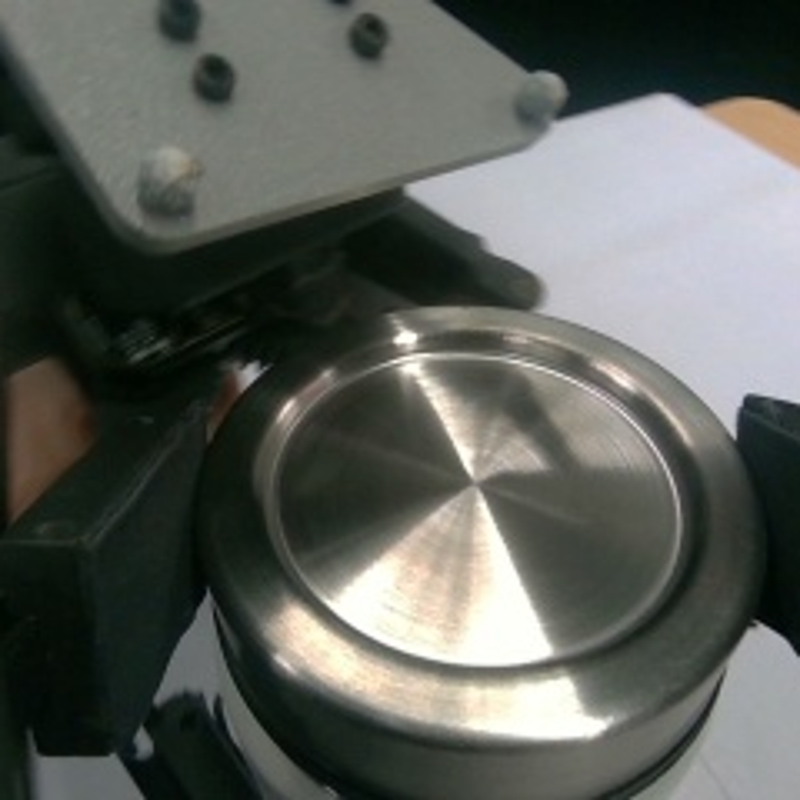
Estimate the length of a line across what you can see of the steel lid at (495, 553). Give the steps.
True size: about 6.1 cm
Edge pixels: (205, 553), (758, 553)
Size in the image = 758 - 205 = 553 px
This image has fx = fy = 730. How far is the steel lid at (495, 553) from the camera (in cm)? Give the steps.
Distance from the camera = focal length * true size / size in the image = 730 * 6.1 / 553 = 8.1 cm
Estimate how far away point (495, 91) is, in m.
0.094
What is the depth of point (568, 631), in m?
0.073
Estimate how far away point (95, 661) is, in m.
0.065
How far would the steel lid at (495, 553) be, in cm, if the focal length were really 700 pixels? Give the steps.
Distance from the camera = focal length * true size / size in the image = 700 * 6.1 / 553 = 7.7 cm
